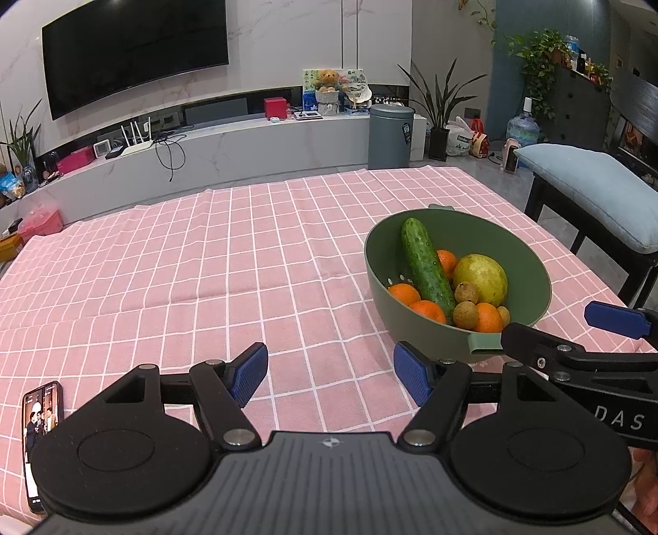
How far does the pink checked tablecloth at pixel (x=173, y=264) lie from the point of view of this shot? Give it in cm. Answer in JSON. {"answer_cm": 40.6}
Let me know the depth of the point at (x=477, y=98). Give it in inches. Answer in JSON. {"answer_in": 76.4}
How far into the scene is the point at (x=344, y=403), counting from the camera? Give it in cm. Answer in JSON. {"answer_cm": 25.3}
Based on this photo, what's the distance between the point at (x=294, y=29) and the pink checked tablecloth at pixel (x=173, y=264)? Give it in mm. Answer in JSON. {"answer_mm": 1735}
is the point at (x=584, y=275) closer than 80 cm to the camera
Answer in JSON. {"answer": true}
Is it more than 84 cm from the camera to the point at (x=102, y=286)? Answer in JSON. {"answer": false}
